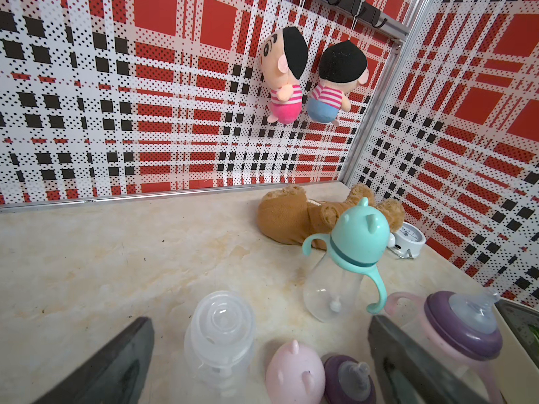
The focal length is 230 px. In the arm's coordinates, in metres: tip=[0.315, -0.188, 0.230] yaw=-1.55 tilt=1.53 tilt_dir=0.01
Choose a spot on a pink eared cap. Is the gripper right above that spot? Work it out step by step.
Pink eared cap: at (295, 374)
Where the gripper would land: below the picture
Offset right in the picture ≈ 0.080 m
Offset up in the picture ≈ 0.068 m
Picture right, in the arm's axes = (cos(yaw), sin(yaw)) = (cos(-1.55), sin(-1.55)) = (0.021, -1.000)
Picture up, in the arm's axes = (-sin(yaw), cos(yaw)) = (1.000, 0.021)
Move = offset right × picture right + offset up × picture up = 0.080 × (0.021, -1.000) + 0.068 × (1.000, 0.021) = (0.070, -0.079) m
Target = tip + move = (0.315, -0.188) + (0.070, -0.079) = (0.385, -0.267) m
Length of the move = √(0.070² + (-0.079)²) = 0.106 m
Lined up (within 0.02 m)? 0.106 ≥ 0.02, so no
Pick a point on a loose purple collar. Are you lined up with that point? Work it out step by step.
Loose purple collar: at (349, 381)
Where the gripper would land: below the picture
Offset right in the picture ≈ 0.155 m
Offset up in the picture ≈ 0.078 m
Picture right, in the arm's axes = (cos(yaw), sin(yaw)) = (cos(-1.55), sin(-1.55)) = (0.021, -1.000)
Picture up, in the arm's axes = (-sin(yaw), cos(yaw)) = (1.000, 0.021)
Move = offset right × picture right + offset up × picture up = 0.155 × (0.021, -1.000) + 0.078 × (1.000, 0.021) = (0.081, -0.153) m
Target = tip + move = (0.315, -0.188) + (0.081, -0.153) = (0.396, -0.341) m
Length of the move = √(0.081² + (-0.153)²) = 0.173 m
Lined up (within 0.02 m)? 0.173 ≥ 0.02, so no
